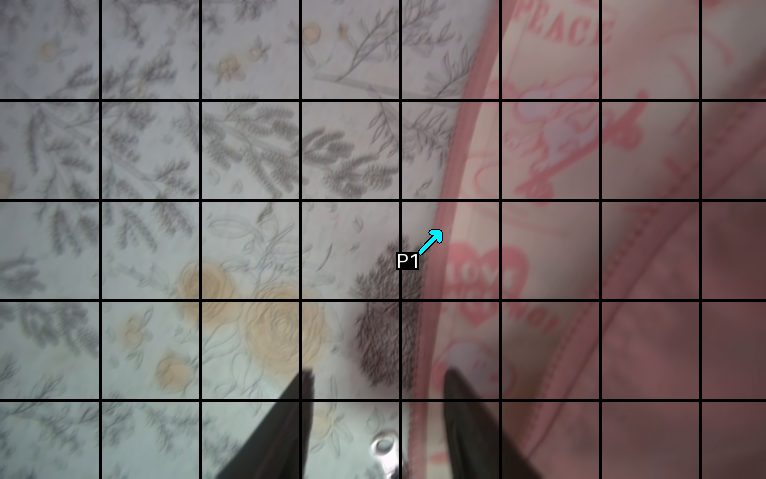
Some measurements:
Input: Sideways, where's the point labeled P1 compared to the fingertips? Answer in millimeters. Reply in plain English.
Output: 28 mm right to line up with the point labeled P1.
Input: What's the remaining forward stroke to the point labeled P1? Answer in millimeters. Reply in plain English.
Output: It's 41 mm.
